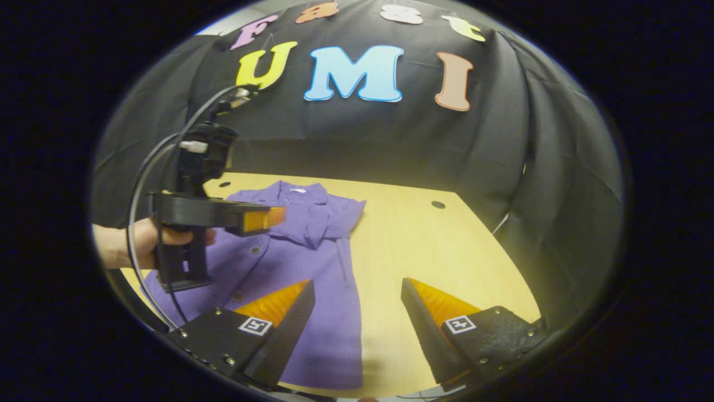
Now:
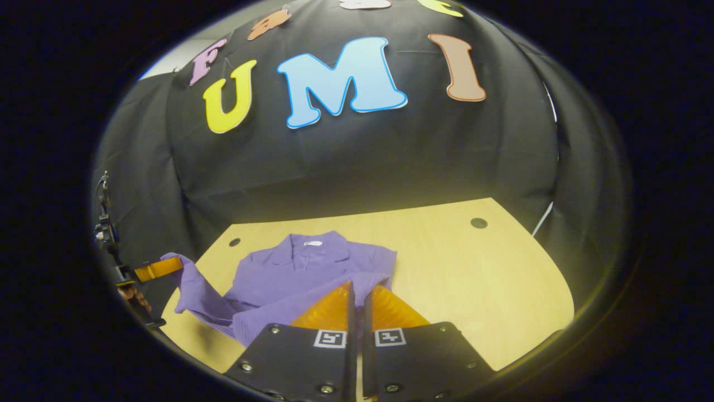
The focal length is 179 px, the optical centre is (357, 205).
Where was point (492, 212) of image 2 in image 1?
[452, 201]
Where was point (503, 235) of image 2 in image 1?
[457, 217]
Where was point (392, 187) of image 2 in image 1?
[372, 163]
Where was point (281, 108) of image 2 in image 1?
[304, 83]
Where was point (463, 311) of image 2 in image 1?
[411, 254]
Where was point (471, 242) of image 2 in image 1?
[429, 217]
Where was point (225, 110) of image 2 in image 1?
[256, 75]
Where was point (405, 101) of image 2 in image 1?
[399, 98]
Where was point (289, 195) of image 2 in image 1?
[286, 153]
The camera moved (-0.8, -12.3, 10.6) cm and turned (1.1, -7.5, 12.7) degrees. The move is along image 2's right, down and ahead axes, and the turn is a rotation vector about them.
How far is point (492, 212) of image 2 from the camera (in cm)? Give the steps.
In image 1: (452, 201)
Lens distortion: too large to triangulate
Estimated depth ≈ 46.5 cm
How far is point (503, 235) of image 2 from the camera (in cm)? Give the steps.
In image 1: (457, 217)
Lens distortion: too large to triangulate
Estimated depth ≈ 36.2 cm
